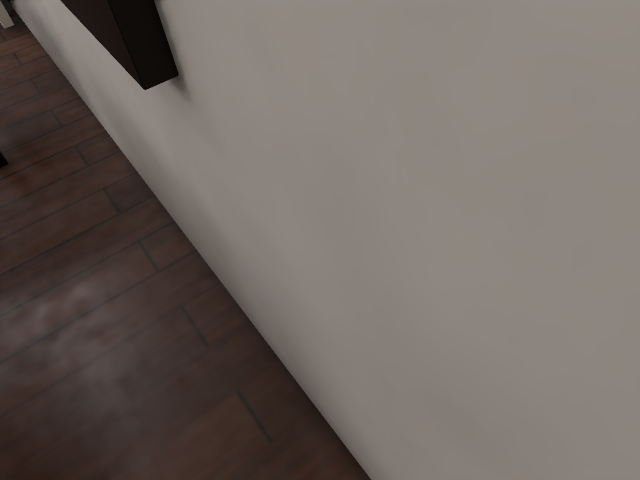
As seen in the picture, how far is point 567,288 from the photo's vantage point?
0.20m

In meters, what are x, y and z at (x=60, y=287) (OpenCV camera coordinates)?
(-0.598, 0.109, 1.129)

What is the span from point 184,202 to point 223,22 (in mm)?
627

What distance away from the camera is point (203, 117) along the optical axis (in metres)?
0.52

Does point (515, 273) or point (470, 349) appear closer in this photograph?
point (515, 273)

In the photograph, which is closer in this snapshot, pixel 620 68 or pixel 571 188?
pixel 620 68

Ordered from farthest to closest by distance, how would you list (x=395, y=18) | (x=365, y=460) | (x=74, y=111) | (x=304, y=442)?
(x=74, y=111) > (x=304, y=442) > (x=365, y=460) > (x=395, y=18)

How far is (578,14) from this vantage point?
0.456 feet

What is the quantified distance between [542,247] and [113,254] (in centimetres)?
114.3

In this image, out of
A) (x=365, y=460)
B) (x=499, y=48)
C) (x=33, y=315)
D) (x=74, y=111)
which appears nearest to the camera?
(x=499, y=48)

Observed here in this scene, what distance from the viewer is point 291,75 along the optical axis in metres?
0.30

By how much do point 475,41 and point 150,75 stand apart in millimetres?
399

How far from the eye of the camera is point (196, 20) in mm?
388

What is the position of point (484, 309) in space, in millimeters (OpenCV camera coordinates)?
(87, 37, 259)

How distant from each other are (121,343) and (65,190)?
54.9cm

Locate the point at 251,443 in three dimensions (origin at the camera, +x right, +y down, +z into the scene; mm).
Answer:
(-122, 363, 874)

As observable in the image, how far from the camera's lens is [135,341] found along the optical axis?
102.4cm

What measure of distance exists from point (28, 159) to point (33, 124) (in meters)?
0.18

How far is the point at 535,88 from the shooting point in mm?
163

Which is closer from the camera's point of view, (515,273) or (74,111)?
(515,273)

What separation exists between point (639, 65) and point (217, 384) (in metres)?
0.93

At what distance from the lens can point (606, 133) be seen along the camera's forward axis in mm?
151

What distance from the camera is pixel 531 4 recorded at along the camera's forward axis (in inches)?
5.87
